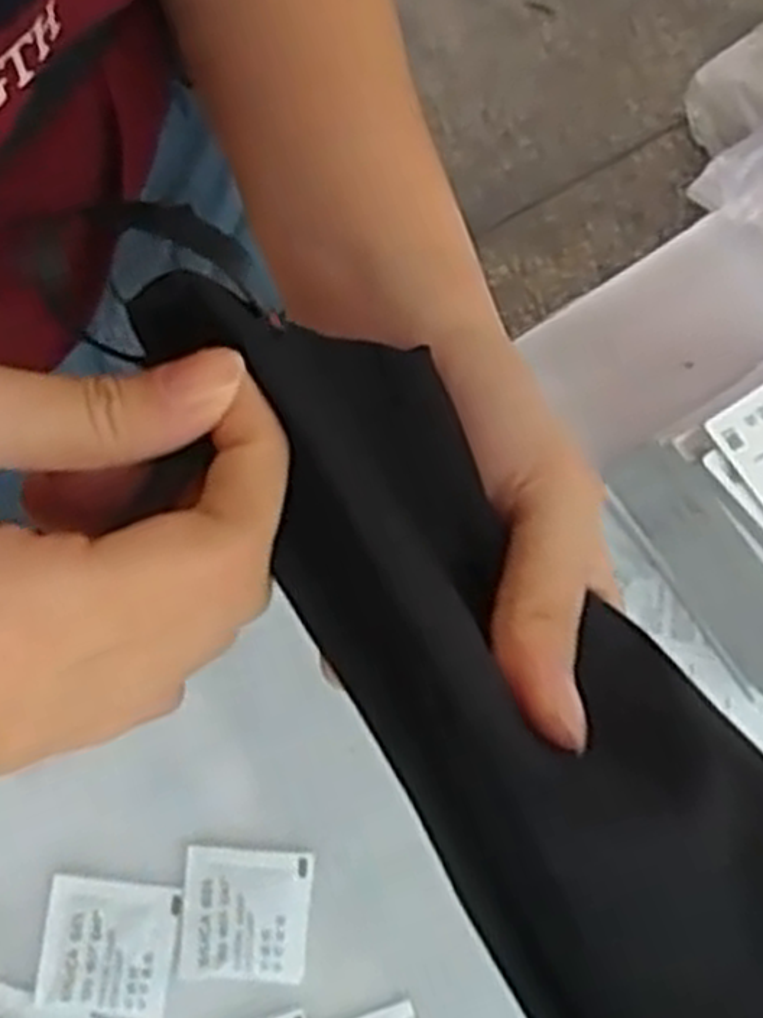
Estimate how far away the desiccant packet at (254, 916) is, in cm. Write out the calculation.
Edge pixels: (246, 848), (246, 984)
True size ≈ 4.4 cm
Size in pixels = 984 - 848 = 136 px
Focal length ≈ 1140 px
Distance = focal length · true size / size in pixels = 1140 · 4.4 / 136 = 36.9 cm
